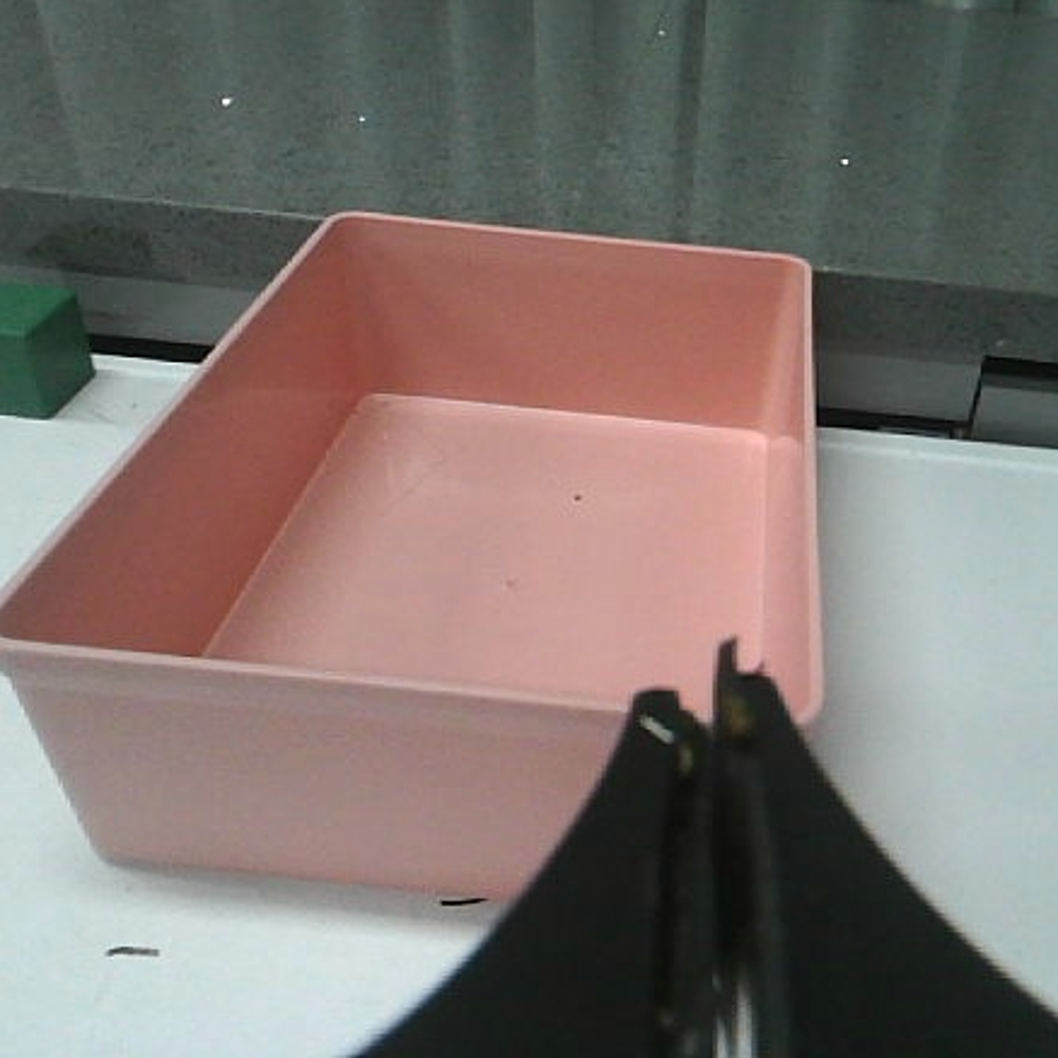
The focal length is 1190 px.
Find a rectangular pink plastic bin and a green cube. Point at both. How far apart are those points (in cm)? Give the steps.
Rectangular pink plastic bin: pixel (477, 491), depth ≈ 56.9 cm
Green cube: pixel (13, 351), depth ≈ 58.0 cm
Difference across the image ≈ 23.5 cm
Depth difference = 58.0 - 56.9 = 1.1 cm
Distance = sqrt(difference across the image^2 + depth difference^2) = sqrt(23.5^2 + 1.1^2) = 23.5 cm
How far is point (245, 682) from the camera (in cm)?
33.0
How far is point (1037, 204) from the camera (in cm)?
69.8
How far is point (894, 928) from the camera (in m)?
0.073
